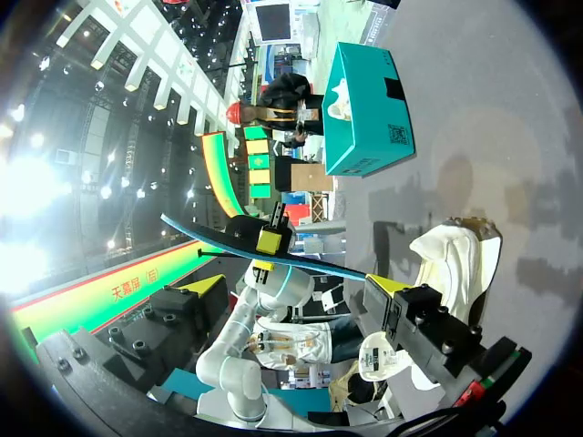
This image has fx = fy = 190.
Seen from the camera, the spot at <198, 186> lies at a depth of 6.73 m.
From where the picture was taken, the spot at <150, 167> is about 4.57 m away.
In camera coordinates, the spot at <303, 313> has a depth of 2.04 m.
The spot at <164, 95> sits 4.22 m from the camera.
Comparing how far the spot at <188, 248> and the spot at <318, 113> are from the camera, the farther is the spot at <188, 248>.
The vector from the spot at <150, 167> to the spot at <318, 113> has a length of 5.60 m.
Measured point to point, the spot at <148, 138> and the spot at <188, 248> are 3.95 m apart.
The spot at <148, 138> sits 4.28 m from the camera.
